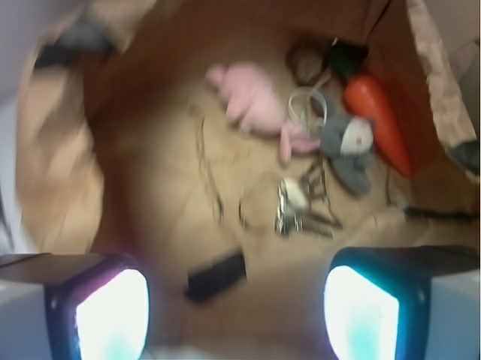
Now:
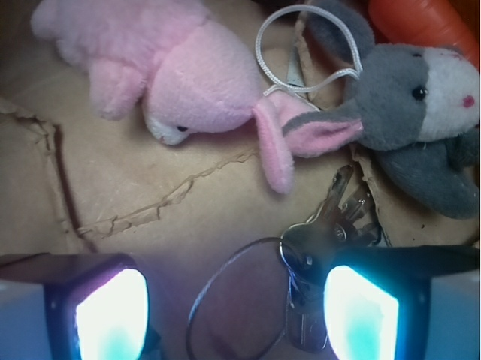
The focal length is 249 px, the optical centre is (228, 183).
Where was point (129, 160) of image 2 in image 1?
[227, 137]
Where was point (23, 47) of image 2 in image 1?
[193, 80]
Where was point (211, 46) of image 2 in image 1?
[271, 105]
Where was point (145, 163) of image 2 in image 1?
[233, 140]
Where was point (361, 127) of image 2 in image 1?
[319, 144]
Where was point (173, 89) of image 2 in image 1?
[255, 117]
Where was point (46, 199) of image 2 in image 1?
[193, 145]
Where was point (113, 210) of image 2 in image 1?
[217, 155]
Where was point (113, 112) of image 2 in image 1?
[232, 119]
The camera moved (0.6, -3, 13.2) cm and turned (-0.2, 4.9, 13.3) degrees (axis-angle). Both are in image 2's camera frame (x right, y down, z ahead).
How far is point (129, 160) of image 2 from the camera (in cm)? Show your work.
Match in image 1: (227, 137)
Lens distortion: small
Without the rotation = (227, 137) rotated by (0.2, -4.9, -13.3) degrees = (195, 140)
Disparity in x = 195 - 129 = 66 px
Pixels from centre = 195 - 228 = -33 px
Depth = (focal length * move right - pixels from centre * move ahead) / disparity = (249 * 0.6 - (-33) * 13.2) / 66 = (149.4 - (-435.6)) / 66 = 585 / 66 = 8.9 cm
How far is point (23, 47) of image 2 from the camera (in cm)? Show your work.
Match in image 1: (193, 80)
Lens distortion: too large to triangulate
Depth by eye: about 8.4 cm
